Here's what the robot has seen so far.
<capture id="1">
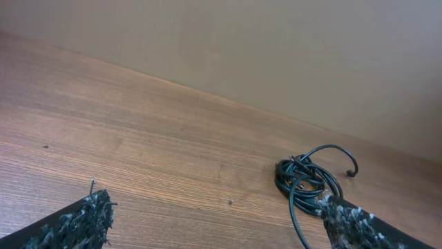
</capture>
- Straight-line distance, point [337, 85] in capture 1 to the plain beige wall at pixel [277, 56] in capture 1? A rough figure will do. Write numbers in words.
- Twenty centimetres
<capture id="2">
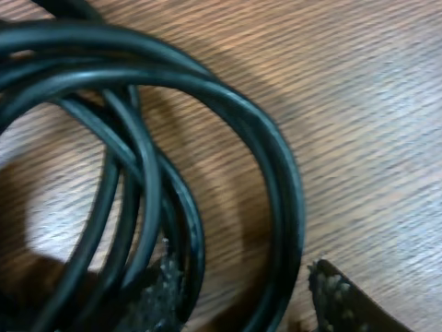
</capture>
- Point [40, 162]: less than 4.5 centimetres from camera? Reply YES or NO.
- NO
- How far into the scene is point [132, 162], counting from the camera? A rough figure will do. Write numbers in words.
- Nine centimetres
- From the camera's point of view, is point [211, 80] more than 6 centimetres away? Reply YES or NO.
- YES
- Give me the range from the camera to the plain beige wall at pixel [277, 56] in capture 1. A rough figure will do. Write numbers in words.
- Fifty-eight centimetres
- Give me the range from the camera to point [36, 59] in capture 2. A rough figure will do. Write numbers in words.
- Eight centimetres
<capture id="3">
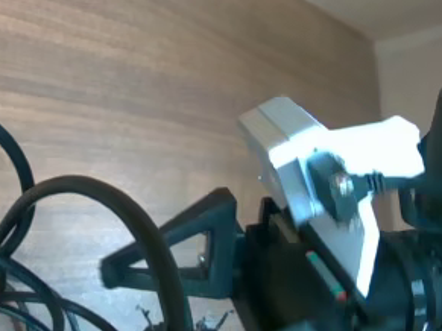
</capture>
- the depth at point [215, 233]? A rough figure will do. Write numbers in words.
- Twenty-four centimetres
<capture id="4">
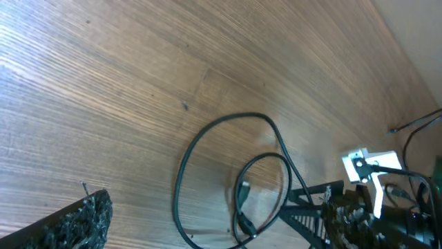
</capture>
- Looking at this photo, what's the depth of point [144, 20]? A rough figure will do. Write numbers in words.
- Twenty-three centimetres
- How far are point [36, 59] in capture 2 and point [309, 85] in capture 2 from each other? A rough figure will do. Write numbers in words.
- Eight centimetres
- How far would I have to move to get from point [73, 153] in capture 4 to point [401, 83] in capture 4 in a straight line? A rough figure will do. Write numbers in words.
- Sixty-seven centimetres
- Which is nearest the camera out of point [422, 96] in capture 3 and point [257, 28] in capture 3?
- Point [257, 28] in capture 3
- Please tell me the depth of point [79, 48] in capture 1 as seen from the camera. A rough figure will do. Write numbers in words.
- Fifty-six centimetres
